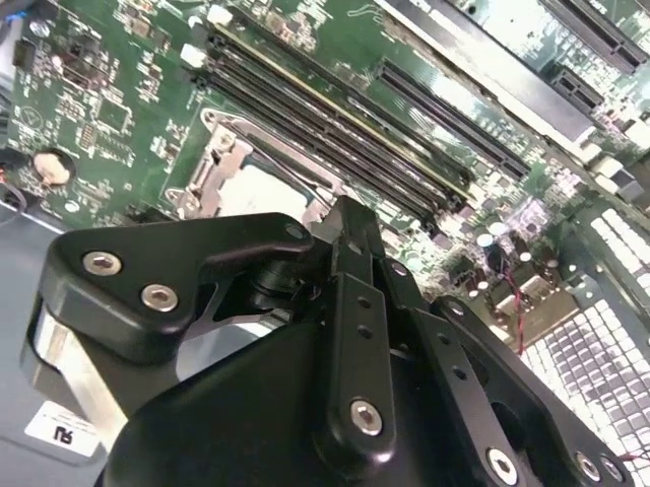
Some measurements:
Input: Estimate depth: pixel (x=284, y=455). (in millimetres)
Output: 59 millimeters
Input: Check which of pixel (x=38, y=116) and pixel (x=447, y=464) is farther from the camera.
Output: Pixel (x=38, y=116)
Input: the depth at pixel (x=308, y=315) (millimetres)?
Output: 101 millimeters
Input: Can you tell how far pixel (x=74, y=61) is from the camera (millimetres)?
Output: 191 millimeters
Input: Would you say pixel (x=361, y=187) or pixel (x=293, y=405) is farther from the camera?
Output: Pixel (x=361, y=187)
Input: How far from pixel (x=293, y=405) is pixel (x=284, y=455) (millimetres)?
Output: 10 millimeters
